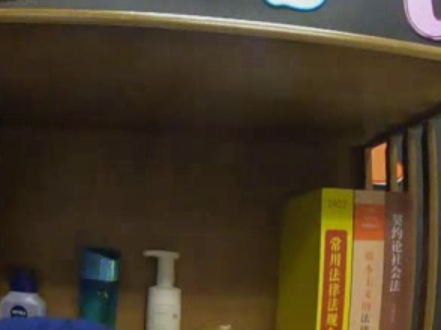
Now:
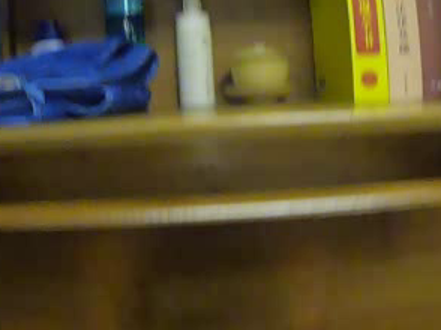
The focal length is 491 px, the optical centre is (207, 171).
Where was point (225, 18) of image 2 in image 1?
[196, 291]
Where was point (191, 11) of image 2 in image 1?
[164, 285]
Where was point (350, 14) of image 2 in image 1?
[317, 321]
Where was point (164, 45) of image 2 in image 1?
[135, 315]
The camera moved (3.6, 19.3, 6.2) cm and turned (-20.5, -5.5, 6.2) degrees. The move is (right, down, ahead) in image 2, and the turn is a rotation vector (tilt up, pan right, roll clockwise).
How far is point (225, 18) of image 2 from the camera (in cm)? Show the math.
Match in image 1: (196, 291)
Lens distortion: too large to triangulate
Depth by eye ≈ 73.7 cm
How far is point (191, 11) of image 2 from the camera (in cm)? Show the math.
Match in image 1: (164, 285)
Lens distortion: too large to triangulate
Depth by eye ≈ 68.4 cm
